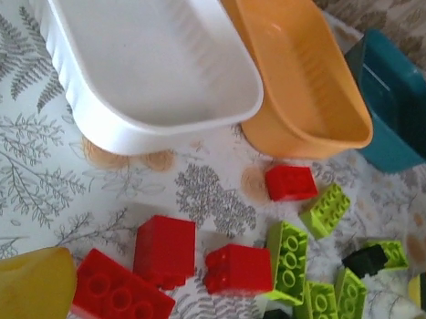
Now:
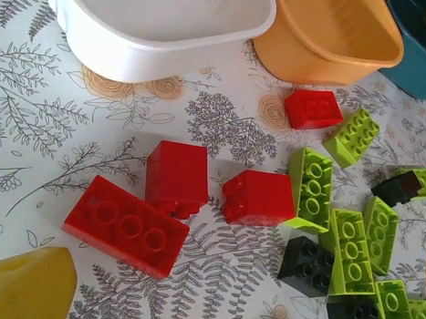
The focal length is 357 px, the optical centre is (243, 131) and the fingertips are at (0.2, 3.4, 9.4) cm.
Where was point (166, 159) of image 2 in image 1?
[157, 233]
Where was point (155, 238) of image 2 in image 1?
[142, 311]
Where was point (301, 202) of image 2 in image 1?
[278, 275]
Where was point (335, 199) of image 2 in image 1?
[308, 270]
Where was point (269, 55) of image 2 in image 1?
[253, 129]
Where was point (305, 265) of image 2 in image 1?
out of view
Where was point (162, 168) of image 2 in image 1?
[153, 241]
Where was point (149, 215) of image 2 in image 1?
[138, 288]
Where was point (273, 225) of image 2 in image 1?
[251, 296]
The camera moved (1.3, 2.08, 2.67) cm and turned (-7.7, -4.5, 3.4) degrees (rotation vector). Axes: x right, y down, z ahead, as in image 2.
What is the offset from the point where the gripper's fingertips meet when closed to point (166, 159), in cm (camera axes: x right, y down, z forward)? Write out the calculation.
Match in image 1: (157, 233)
Lens distortion: small
Without the rotation = (157, 233) rotated by (7.7, 4.5, -3.4) degrees = (193, 185)
Parallax in x = 193 - 166 = 27 px
Pixels from centre = 193 - 243 = -50 px
Depth = (focal length * move right - pixels from centre * move ahead) / parallax = (357 * 1.3 - (-50) * 2.67) / 27 = (464.1 - (-133.5)) / 27 = 597.6 / 27 = 22.1 cm
Right of the camera = (x - centre x) * depth / focal length = (166 - 243) * 22.1 / 357 = -4.8 cm
Down from the camera = (y - centre y) * depth / focal length = (159 - 131) * 22.1 / 357 = 1.7 cm
Offset = (right, down, depth) - fingertips = (-4.8, 1.7, 22.1) - (0.2, 3.4, 9.4) = (-5.0, -1.7, 12.7) cm
Would closing now pinch that exact spot? no
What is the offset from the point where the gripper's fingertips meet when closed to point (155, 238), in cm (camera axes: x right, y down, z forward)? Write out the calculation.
Match in image 1: (142, 311)
Lens distortion: small
Without the rotation = (142, 311) rotated by (7.7, 4.5, -3.4) degrees = (185, 256)
Parallax in x = 185 - 155 = 30 px
Pixels from centre = 185 - 243 = -58 px
Depth = (focal length * move right - pixels from centre * move ahead) / parallax = (357 * 1.3 - (-58) * 2.67) / 30 = (464.1 - (-154.86)) / 30 = 618.96 / 30 = 20.6 cm
Right of the camera = (x - centre x) * depth / focal length = (155 - 243) * 20.6 / 357 = -5.1 cm
Down from the camera = (y - centre y) * depth / focal length = (238 - 131) * 20.6 / 357 = 6.2 cm
Offset = (right, down, depth) - fingertips = (-5.1, 6.2, 20.6) - (0.2, 3.4, 9.4) = (-5.3, 2.8, 11.2) cm
Would closing now pinch that exact spot? no
